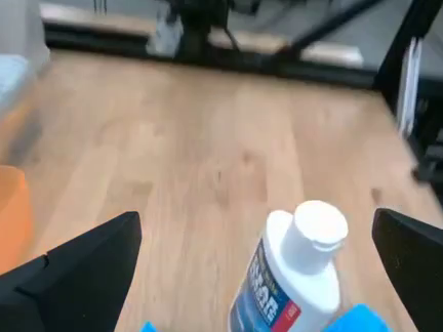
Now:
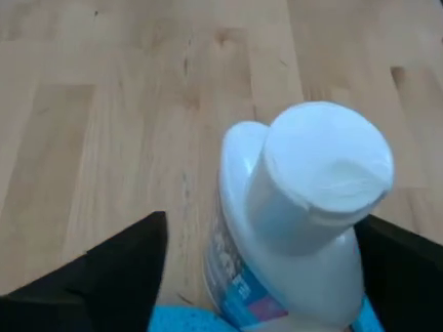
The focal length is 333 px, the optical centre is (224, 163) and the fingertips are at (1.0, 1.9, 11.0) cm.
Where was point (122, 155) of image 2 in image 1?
[170, 236]
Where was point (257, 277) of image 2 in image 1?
[285, 290]
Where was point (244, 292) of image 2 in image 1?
[271, 313]
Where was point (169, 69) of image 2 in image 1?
[207, 177]
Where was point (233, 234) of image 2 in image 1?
[272, 268]
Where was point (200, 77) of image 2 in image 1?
[229, 185]
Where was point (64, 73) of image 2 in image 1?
[131, 173]
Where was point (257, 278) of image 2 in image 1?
[285, 291]
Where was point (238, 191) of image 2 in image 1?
[274, 244]
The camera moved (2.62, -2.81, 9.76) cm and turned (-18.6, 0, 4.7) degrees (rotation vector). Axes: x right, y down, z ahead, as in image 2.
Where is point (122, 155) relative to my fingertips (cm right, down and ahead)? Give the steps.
In image 1: (170, 236)
Lens distortion: small
Without the rotation = (170, 236) rotated by (18.6, 0, -4.7) degrees = (173, 131)
Disparity in x = 173 - 122 = 51 px
Pixels from centre = 173 - 224 = -51 px
Depth = (focal length * move right - pixels from centre * move ahead) / disparity = (333 * 2.62 - (-51) * 9.76) / 51 = (872.46 - (-497.76)) / 51 = 1370.22 / 51 = 26.9 cm
Right of the camera = (x - centre x) * depth / focal length = (122 - 224) * 26.9 / 333 = -8.2 cm
Down from the camera = (y - centre y) * depth / focal length = (155 - 163) * 26.9 / 333 = -0.6 cm
Offset = (right, down, depth) - fingertips = (-8.2, -0.6, 26.9) - (1.0, 1.9, 11.0) = (-9.2, -2.5, 15.9) cm
Between the fingers? no
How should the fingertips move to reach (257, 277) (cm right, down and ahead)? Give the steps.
In image 1: (285, 290)
Lens distortion: small
Without the rotation = (285, 290) rotated by (18.6, 0, -4.7) degrees = (286, 171)
Disparity in y = 171 - 277 = -106 px
Pixels from centre = 171 - 163 = 8 px
Depth = (focal length * move down - pixels from centre * move ahead) / disparity = (333 * (-2.81) - 8 * 9.76) / (-106) = (-935.73 - 78.08) / (-106) = -1013.81 / (-106) = 9.6 cm
Right of the camera = (x - centre x) * depth / focal length = (257 - 224) * 9.6 / 333 = 1.0 cm
Down from the camera = (y - centre y) * depth / focal length = (277 - 163) * 9.6 / 333 = 3.3 cm
Offset = (right, down, depth) - fingertips = (1.0, 3.3, 9.6) - (1.0, 1.9, 11.0) = (0.0, 1.4, -1.4) cm
Between the fingers? yes
